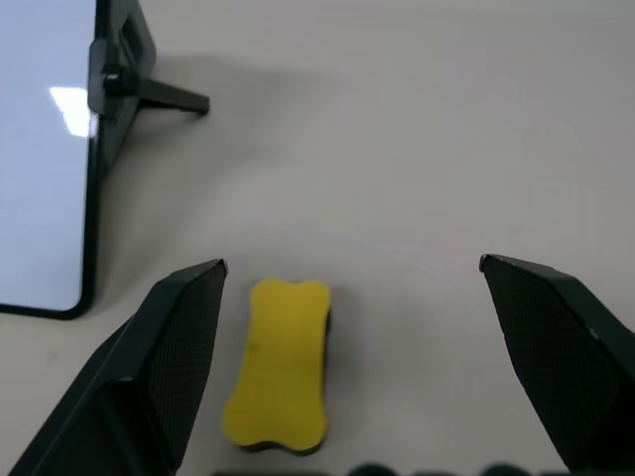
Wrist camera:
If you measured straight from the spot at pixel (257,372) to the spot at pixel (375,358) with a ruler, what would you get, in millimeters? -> 48
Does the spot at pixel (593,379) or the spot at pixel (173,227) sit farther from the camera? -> spot at pixel (173,227)
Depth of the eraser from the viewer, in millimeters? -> 149
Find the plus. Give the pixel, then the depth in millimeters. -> not visible
